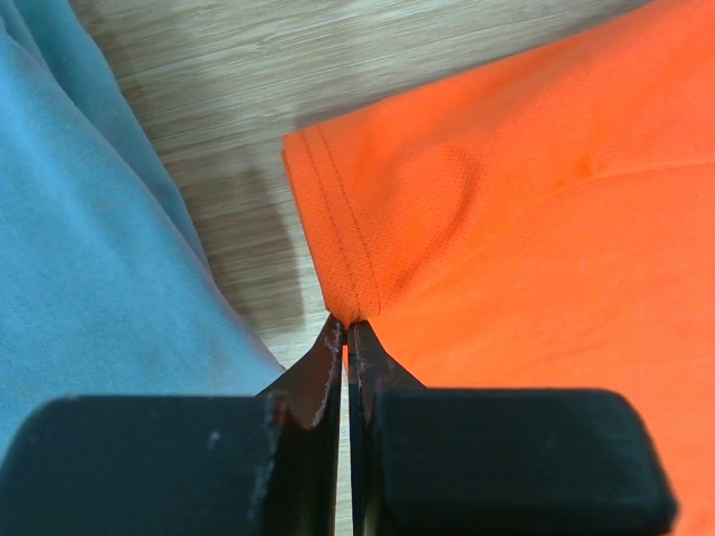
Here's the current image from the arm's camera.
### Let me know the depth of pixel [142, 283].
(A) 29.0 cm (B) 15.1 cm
(B) 15.1 cm

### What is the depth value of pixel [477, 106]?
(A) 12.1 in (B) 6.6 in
(B) 6.6 in

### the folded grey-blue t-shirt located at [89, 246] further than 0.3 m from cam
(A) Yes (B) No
(B) No

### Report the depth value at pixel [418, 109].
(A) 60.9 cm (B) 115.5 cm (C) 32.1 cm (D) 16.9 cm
(D) 16.9 cm

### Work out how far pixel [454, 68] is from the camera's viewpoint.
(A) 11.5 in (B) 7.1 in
(B) 7.1 in

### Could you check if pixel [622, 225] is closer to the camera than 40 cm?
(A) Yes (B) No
(A) Yes

